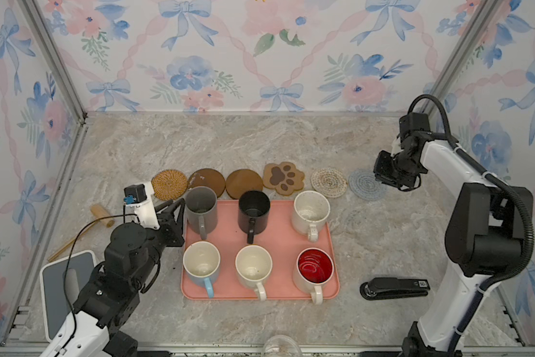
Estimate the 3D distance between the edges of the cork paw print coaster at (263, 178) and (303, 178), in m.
0.120
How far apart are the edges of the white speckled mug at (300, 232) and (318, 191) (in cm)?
11.5
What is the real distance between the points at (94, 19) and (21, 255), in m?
0.661
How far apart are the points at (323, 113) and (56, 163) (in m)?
0.892
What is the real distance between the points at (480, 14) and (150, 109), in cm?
101.0
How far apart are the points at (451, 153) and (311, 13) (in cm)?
53.8
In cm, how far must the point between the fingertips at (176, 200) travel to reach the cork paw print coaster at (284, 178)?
39.5
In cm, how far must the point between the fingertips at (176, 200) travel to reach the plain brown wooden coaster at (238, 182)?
30.3
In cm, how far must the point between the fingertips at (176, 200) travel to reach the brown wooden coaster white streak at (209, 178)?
28.4
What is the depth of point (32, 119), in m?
0.990
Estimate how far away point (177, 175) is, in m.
1.064
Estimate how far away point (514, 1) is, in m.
0.876
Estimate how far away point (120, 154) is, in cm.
112.7
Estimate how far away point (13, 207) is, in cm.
89.6
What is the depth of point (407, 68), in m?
1.126
